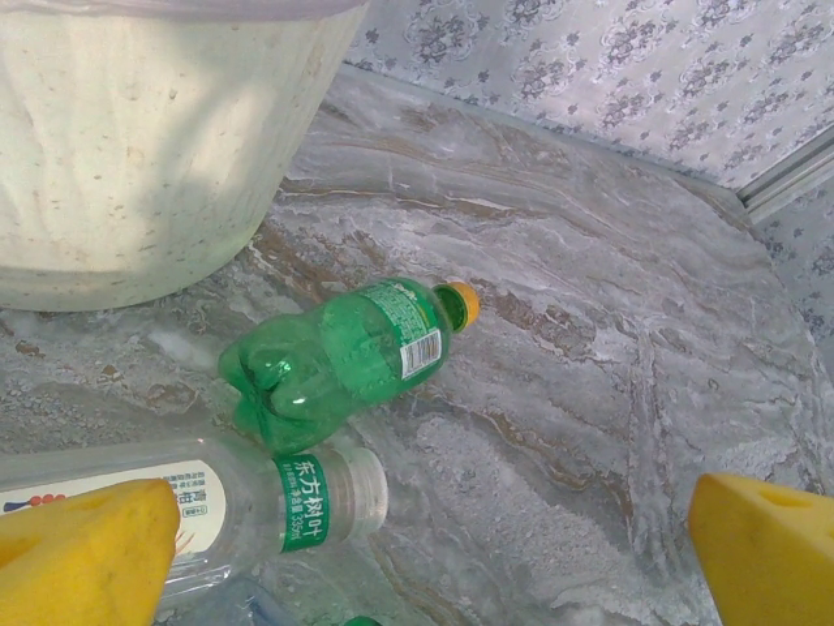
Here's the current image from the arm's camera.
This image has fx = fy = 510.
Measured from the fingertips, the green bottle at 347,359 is 14.8 centimetres away.
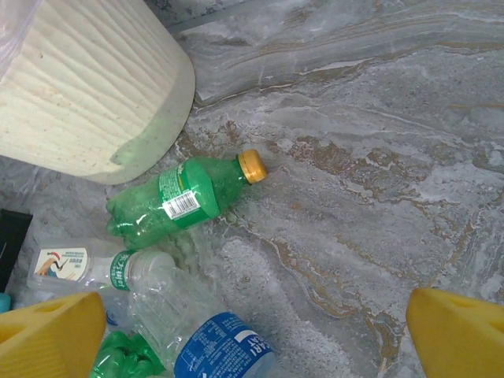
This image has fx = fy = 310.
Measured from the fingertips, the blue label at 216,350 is 13.9 centimetres away.
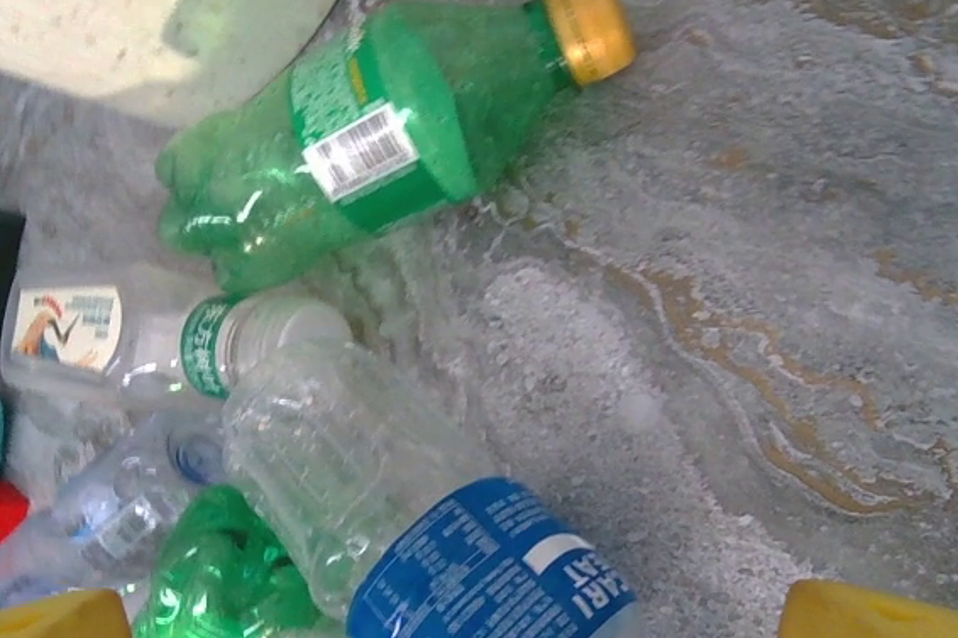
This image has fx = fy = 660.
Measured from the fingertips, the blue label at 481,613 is 5.4 centimetres away.
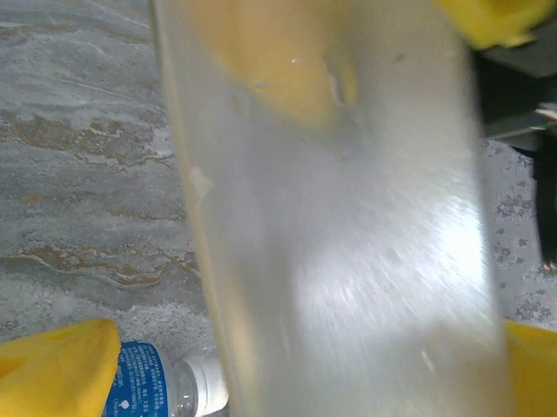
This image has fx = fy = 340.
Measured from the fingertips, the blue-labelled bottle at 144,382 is 10.2 centimetres away.
